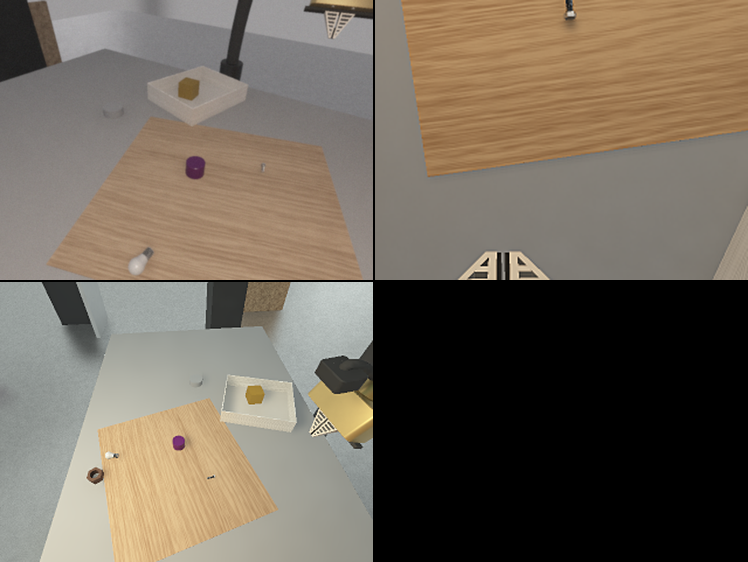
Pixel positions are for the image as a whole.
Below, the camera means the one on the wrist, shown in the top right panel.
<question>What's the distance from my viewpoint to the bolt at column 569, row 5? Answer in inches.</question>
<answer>Roughly 14.8 in from the viewpoint.</answer>
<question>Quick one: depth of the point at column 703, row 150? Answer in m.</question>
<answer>The point at column 703, row 150 sits about 0.392 m away.</answer>
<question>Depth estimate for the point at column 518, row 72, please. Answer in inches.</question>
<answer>Looks like 14.7 in.</answer>
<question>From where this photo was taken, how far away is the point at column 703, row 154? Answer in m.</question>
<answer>The camera is 0.392 m from the point at column 703, row 154.</answer>
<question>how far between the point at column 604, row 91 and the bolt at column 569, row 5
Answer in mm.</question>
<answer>Best guess: 77 mm.</answer>
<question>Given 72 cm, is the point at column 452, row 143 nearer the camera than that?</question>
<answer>yep</answer>
